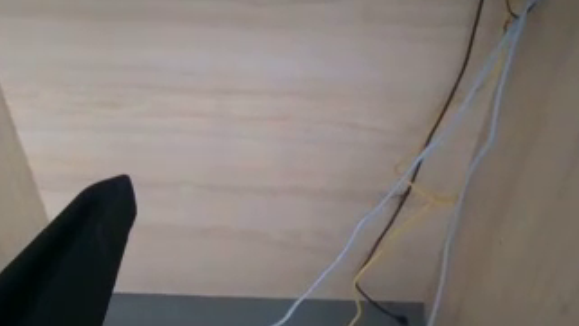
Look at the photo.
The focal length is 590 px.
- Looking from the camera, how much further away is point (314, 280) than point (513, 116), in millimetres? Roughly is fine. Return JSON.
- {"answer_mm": 390}
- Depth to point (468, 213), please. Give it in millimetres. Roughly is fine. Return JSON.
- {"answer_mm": 994}
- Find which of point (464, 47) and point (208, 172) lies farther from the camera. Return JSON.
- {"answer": "point (208, 172)"}
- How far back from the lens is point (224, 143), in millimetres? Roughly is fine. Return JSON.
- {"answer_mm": 1001}
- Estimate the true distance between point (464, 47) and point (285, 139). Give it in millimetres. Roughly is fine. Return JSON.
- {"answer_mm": 309}
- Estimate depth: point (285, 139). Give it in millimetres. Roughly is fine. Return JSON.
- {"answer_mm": 991}
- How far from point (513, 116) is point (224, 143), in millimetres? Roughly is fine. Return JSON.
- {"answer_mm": 448}
